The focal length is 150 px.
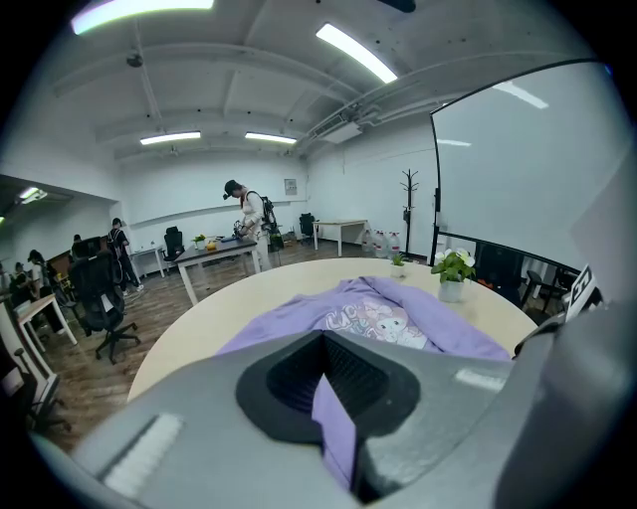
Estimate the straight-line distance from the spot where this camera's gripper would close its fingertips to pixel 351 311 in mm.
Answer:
245

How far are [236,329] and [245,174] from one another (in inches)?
187.83

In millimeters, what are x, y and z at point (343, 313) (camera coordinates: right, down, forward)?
(53, 130, 330)

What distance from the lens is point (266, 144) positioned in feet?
11.812

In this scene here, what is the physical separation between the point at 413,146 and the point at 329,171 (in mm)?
2452

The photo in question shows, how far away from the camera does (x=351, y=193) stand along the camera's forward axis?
145.94 inches

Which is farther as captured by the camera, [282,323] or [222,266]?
[222,266]

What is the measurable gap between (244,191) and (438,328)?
222.1 centimetres

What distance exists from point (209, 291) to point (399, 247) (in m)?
3.609

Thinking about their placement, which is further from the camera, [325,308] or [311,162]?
[311,162]

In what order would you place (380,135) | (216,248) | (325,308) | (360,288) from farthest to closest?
(380,135) > (216,248) > (360,288) > (325,308)

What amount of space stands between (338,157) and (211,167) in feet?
11.507

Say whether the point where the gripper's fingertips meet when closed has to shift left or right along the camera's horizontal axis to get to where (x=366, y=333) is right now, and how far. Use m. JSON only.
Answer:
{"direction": "right", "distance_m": 0.083}

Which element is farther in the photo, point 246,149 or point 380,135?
point 246,149

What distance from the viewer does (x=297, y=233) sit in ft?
17.459

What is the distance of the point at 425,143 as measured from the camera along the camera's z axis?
201.9 centimetres

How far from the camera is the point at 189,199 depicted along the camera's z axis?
10.050 feet

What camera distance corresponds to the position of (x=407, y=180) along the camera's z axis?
2511 mm

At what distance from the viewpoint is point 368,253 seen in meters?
3.436

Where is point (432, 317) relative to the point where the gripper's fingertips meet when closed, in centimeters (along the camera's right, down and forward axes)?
(22.6, 7.4, 15.1)

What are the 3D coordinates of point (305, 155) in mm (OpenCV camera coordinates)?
(-560, -3623, 4737)

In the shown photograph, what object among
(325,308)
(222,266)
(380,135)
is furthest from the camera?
(222,266)

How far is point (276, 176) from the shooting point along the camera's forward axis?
4.366m

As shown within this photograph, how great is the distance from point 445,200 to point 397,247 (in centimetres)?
219.4

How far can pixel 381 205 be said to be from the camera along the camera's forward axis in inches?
123.39

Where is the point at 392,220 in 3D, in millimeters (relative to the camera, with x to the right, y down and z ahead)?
(1538, -796, 3000)

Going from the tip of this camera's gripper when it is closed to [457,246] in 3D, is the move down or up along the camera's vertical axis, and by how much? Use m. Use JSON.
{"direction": "up", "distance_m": 0.241}
